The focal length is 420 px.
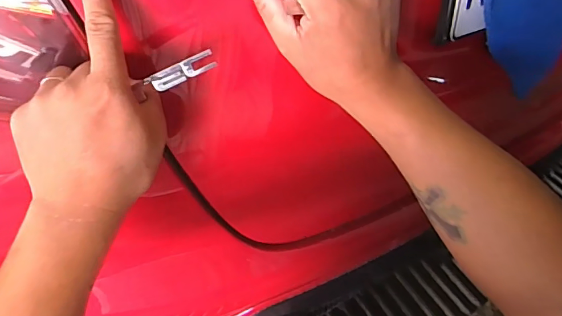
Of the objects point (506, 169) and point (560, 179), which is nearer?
point (506, 169)

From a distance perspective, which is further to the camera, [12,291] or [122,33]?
[122,33]

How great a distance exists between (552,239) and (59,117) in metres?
0.359

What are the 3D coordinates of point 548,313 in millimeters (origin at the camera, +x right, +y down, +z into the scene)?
(203, 118, 321)

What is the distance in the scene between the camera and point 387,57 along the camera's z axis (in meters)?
0.330

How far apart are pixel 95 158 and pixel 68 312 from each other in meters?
0.105

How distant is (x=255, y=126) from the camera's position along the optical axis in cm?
67.2

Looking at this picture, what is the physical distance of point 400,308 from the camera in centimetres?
115.7

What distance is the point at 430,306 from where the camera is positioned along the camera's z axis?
1.171 metres

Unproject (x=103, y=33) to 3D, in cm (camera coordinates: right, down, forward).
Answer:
(-12.2, -8.5, 28.9)

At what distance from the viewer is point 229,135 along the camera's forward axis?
68.0cm

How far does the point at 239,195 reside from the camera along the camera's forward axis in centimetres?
71.8

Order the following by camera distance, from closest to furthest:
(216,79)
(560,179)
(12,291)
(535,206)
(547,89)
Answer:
(12,291)
(535,206)
(216,79)
(547,89)
(560,179)

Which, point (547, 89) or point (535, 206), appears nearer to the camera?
point (535, 206)

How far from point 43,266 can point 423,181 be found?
0.943 ft

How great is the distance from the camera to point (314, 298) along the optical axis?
3.676ft

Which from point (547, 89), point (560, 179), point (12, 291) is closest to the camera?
point (12, 291)

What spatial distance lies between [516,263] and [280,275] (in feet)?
1.854

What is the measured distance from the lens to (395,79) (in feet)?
1.097

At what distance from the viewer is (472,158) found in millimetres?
326

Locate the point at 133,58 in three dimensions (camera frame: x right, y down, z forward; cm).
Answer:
(-11.6, -7.8, 33.1)

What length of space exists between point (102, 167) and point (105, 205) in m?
0.027

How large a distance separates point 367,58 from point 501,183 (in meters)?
0.139
